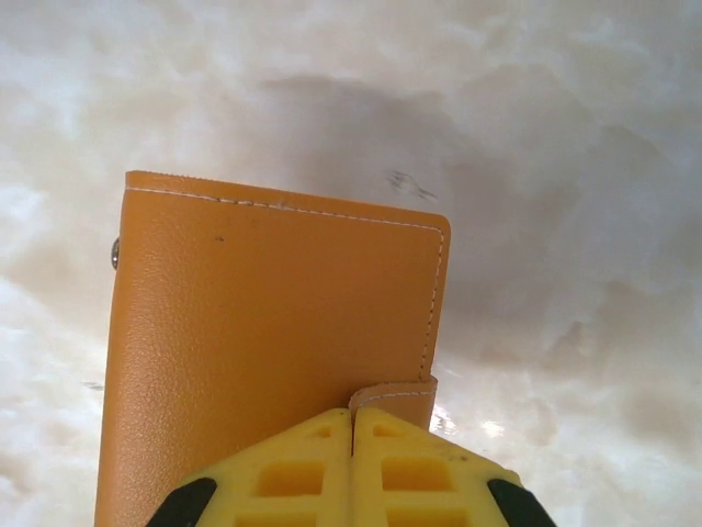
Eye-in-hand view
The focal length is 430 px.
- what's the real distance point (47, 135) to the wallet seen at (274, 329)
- ~117 mm
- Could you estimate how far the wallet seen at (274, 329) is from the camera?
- ~92 mm
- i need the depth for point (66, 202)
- ~148 mm
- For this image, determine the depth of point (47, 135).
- ~145 mm
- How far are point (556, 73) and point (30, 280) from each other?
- ~191 mm
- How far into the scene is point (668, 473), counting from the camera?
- ~149 mm
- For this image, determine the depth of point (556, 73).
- ~134 mm
